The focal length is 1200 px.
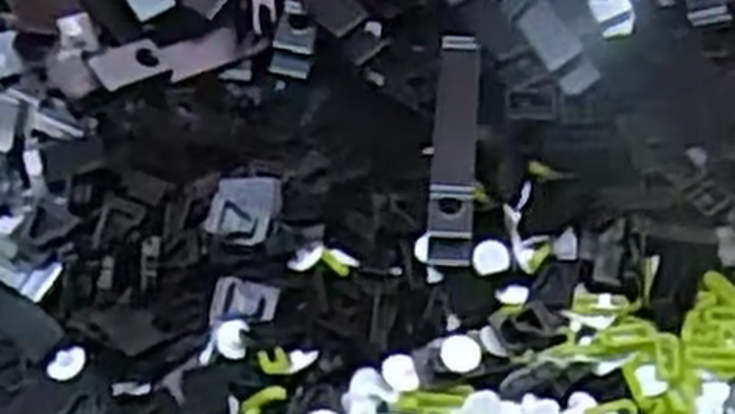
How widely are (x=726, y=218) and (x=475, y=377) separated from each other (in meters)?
0.104

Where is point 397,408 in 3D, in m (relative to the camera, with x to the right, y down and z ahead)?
(0.009, 0.060, 0.352)

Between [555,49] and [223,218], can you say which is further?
[555,49]

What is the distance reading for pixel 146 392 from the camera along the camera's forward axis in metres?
0.368

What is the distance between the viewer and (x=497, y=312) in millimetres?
361

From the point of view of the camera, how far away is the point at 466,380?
13.99 inches

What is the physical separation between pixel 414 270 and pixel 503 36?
10.7cm

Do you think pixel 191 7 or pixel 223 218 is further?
pixel 191 7

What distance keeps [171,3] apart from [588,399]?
0.678 feet

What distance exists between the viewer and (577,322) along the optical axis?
36.6cm

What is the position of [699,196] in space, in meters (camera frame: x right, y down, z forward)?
(0.110, -0.004, 0.392)

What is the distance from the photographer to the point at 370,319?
1.188 ft

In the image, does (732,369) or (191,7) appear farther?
(191,7)

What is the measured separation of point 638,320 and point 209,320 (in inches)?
5.23

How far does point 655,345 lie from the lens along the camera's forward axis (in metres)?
0.355

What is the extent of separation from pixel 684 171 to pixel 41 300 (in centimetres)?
21.2

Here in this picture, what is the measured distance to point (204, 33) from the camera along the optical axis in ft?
1.453

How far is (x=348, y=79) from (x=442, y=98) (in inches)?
1.95

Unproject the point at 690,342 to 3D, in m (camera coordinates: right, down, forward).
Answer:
(0.098, 0.041, 0.357)

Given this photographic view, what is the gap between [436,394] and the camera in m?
0.353

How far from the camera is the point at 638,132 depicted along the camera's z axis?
1.332 ft
